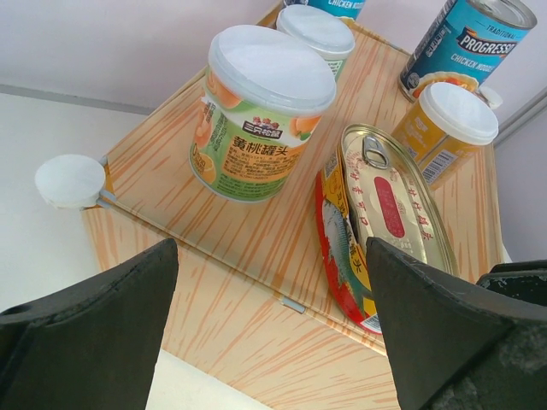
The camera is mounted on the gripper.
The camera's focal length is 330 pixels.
Operator: Would the tin at column 371, row 187 remain out ahead of the end effector after it moves 9 centimeters forward?
Robot: No.
Operator: Is the tin at column 371, row 187 further left than the gripper is?
Robot: No.
